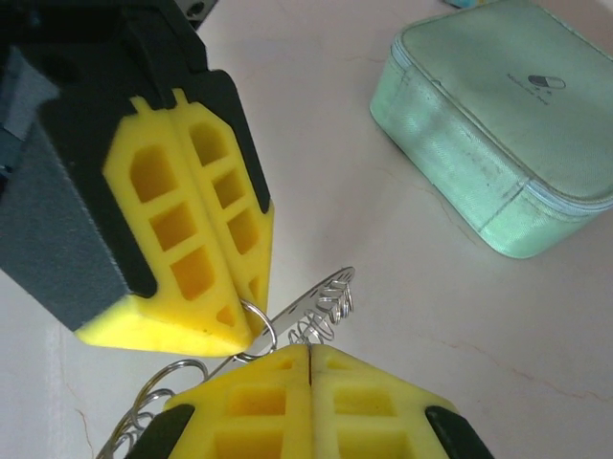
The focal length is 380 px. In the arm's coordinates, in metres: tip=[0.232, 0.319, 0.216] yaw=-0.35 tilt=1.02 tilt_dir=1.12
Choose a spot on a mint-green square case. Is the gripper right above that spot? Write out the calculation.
Mint-green square case: at (494, 96)
Spot straight below the gripper: (263, 421)
Offset right in the image ≈ 0.193 m
Offset up in the image ≈ 0.268 m
Image right, in the arm's axes = (cos(yaw), sin(yaw)) = (cos(-0.35), sin(-0.35)) = (0.939, -0.343)
Image up, in the arm's axes = (-sin(yaw), cos(yaw)) = (0.343, 0.939)
Move = offset right × image right + offset up × image up = 0.193 × (0.939, -0.343) + 0.268 × (0.343, 0.939) = (0.273, 0.185) m
Target = tip + move = (0.232, 0.319) + (0.273, 0.185) = (0.505, 0.504) m
Distance to move = √(0.273² + 0.185²) = 0.330 m
Lined up (within 0.02 m)? 0.330 ≥ 0.02, so no
